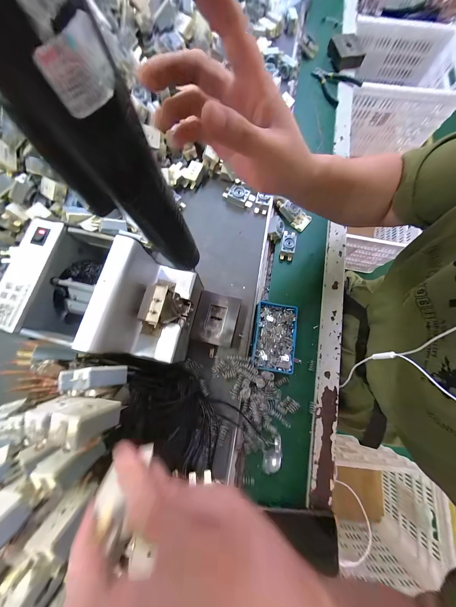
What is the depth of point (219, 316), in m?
0.312
